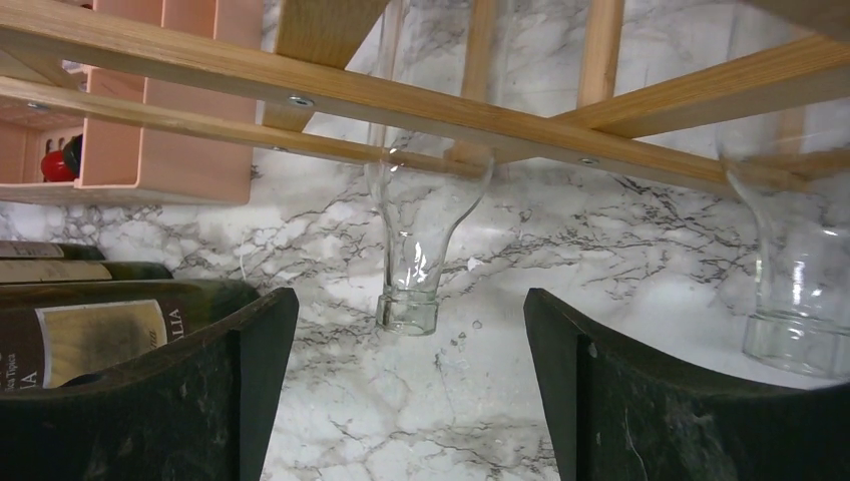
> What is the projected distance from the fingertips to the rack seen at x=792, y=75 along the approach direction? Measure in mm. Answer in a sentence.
The axial distance from the jaws to the rack seen at x=792, y=75 is 7 mm.
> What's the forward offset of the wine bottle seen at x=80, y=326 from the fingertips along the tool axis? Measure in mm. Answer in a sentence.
The forward offset of the wine bottle seen at x=80, y=326 from the gripper's fingertips along the gripper's axis is 25 mm.
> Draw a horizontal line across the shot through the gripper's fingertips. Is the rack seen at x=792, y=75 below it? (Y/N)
N.
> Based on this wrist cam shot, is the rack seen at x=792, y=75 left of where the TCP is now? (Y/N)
N
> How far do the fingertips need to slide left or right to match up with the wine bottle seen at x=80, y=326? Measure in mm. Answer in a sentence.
The left/right gap between the gripper fingers and the wine bottle seen at x=80, y=326 measures 168 mm to the left.
